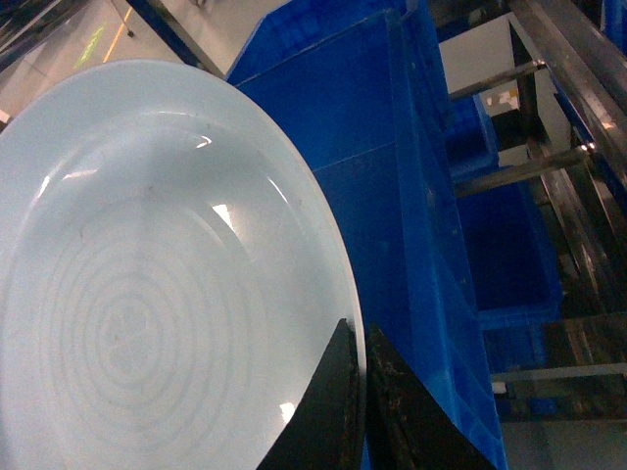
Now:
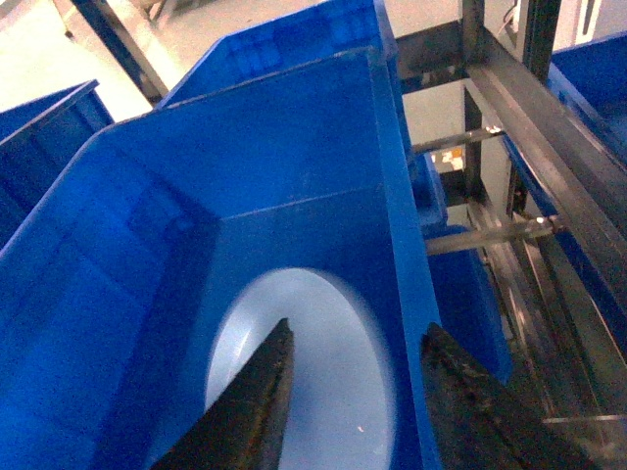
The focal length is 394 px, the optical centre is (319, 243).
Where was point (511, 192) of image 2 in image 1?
[571, 126]
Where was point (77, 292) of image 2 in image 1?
hidden
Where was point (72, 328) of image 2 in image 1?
hidden
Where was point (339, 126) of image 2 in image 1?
[370, 86]
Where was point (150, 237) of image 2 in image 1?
hidden
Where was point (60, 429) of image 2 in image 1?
hidden
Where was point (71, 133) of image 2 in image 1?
hidden
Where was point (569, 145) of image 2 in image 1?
[607, 68]
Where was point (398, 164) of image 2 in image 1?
[406, 114]
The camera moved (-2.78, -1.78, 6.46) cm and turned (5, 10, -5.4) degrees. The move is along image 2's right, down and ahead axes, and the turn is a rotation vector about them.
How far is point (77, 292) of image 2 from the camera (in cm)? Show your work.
In image 1: hidden, so can't triangulate
Estimated depth: about 38.0 cm
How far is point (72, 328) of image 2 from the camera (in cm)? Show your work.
In image 1: hidden, so can't triangulate
Estimated depth: about 36.9 cm
